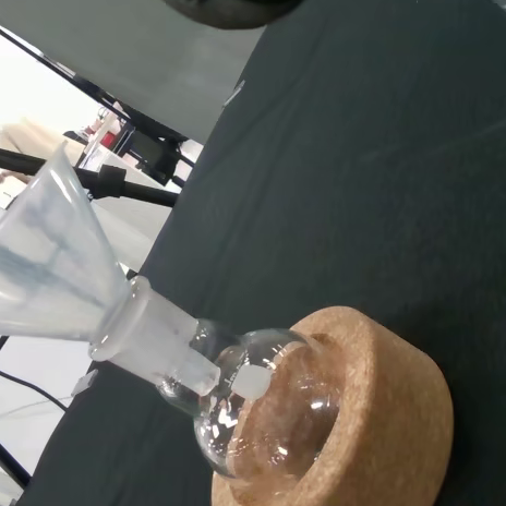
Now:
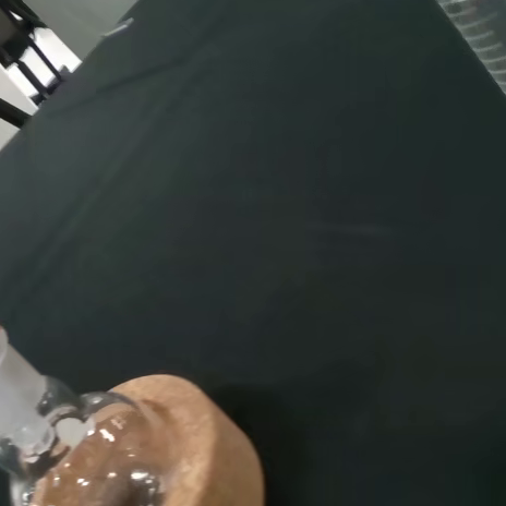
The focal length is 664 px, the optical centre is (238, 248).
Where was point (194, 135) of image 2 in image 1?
[313, 134]
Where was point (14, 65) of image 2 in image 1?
[169, 181]
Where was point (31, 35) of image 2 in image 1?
[177, 150]
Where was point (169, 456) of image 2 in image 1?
[336, 371]
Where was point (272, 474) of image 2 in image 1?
[453, 371]
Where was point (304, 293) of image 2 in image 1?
[445, 206]
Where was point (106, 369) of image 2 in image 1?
hidden
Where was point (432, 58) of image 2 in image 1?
out of view
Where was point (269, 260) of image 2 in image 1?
[404, 195]
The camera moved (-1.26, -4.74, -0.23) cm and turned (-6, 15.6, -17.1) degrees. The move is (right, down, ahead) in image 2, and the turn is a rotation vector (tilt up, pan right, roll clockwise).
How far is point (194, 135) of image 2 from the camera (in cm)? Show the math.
In image 1: (313, 134)
Lens distortion: small
With the camera's turn undone = (313, 134) rotated by (6, -15.6, 17.1) degrees = (175, 62)
Parallax in y = 62 - 135 = -73 px
Pixels from centre = 62 - 248 = -186 px
Depth = (focal length · move down - pixels from centre · move ahead) / parallax = (664 · (-4.74) - (-186) · (-0.23)) / (-73) = (-3147.36 - 42.78) / (-73) = -3190.14 / (-73) = 43.7 cm
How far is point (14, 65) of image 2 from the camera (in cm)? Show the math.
In image 1: (169, 181)
Lens distortion: small
With the camera's turn undone = (169, 181) rotated by (6, -15.6, 17.1) degrees = (12, 56)
Parallax in y = 56 - 65 = -9 px, too small to triangulate
Depth ≈ 313.2 cm
